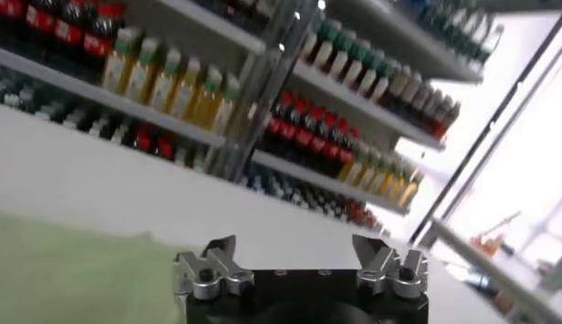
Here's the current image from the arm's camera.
Which lies at a shorter distance from the camera: the spot at [50, 249] or the spot at [214, 75]? Use a full sentence.
In the comparison between the spot at [50, 249] and the spot at [214, 75], the closer to the camera is the spot at [50, 249].
Is the camera closer to the green cloth near [66, 280] than to the spot at [350, 121]? Yes or no?
yes
Find the distance between the green cloth near [66, 280] and the spot at [343, 46]. Measure in cm. Use a full sentence.
The Euclidean distance from the green cloth near [66, 280] to the spot at [343, 46] measures 114.2 centimetres.
Which has the larger depth value, the spot at [140, 29] or the spot at [101, 194]? Use a full sentence.
Seen from the camera, of the spot at [140, 29] and the spot at [101, 194] the further one is the spot at [140, 29].
Say how far the spot at [140, 29] is from the spot at [101, 194]. Measure in cm. Use a full sentence.
distance from the spot at [140, 29] to the spot at [101, 194] is roughly 86.6 centimetres
